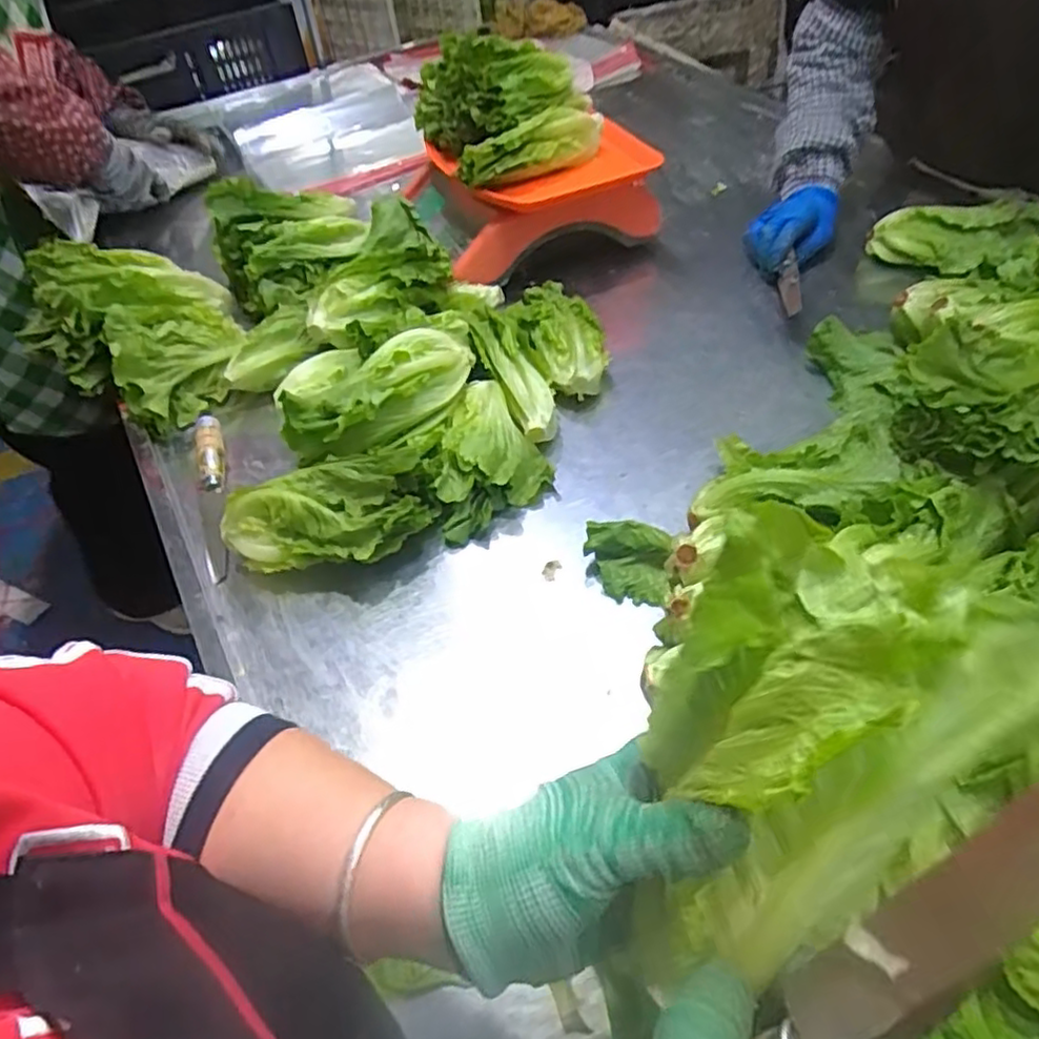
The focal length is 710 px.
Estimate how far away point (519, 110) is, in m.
0.77
